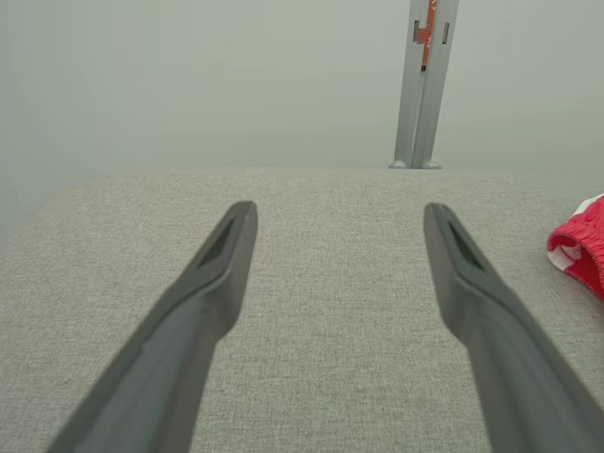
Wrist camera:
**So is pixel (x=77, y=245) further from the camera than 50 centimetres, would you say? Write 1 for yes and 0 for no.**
0

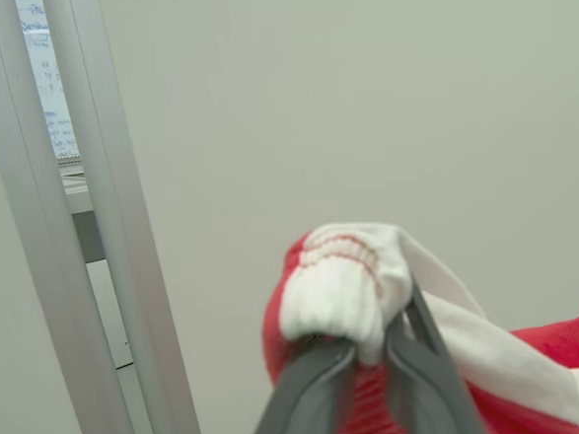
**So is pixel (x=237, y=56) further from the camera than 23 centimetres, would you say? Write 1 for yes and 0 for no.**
1

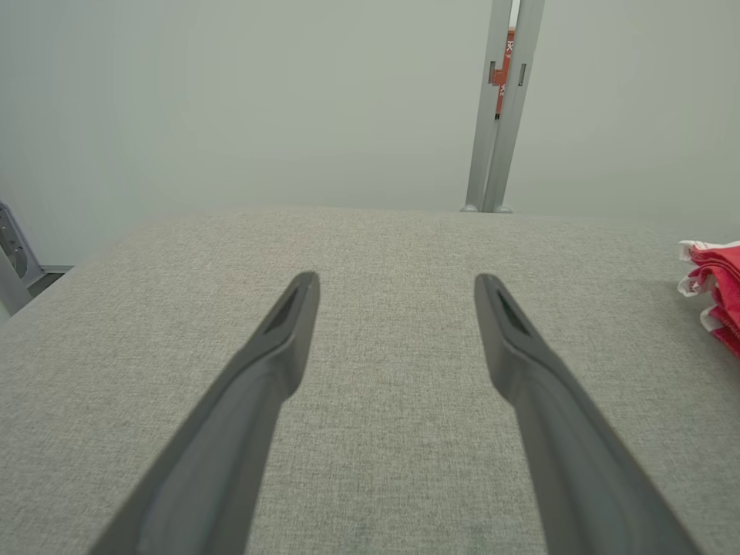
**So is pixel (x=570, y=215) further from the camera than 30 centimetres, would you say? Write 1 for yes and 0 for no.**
1

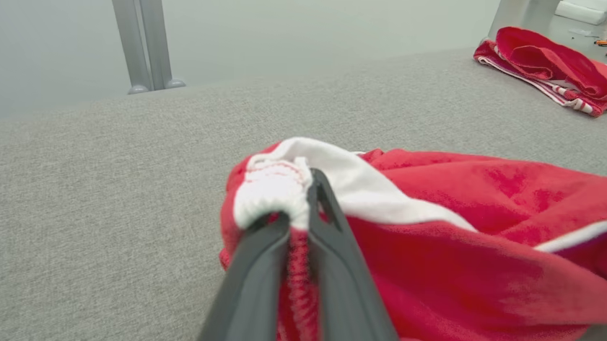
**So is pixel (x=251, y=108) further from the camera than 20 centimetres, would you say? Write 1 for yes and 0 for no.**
1

